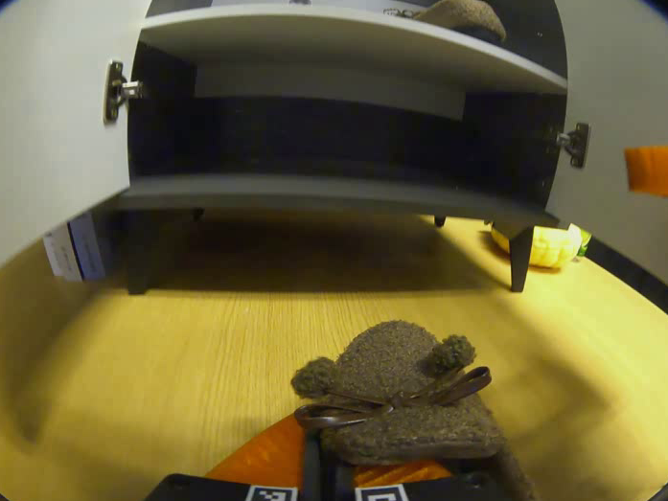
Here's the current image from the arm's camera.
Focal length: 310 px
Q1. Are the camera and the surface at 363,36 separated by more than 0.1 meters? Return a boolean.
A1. True

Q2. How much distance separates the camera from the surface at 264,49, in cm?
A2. It's about 31.6 centimeters away.

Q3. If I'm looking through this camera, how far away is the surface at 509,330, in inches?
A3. 11.4 inches, roughly.

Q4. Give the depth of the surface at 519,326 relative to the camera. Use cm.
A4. About 29.9 centimeters.

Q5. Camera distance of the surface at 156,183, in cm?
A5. I'd say 25.4 centimeters.

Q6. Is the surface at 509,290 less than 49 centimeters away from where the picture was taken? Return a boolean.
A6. True

